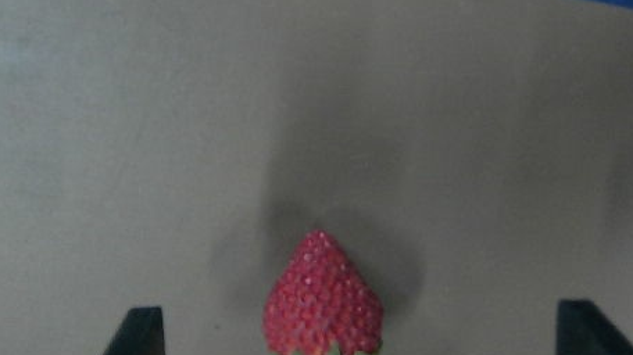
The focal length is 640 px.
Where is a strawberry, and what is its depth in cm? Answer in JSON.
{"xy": [322, 316], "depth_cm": 15.8}
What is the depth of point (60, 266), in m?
0.178
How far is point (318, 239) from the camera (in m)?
0.174
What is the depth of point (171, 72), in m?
0.166
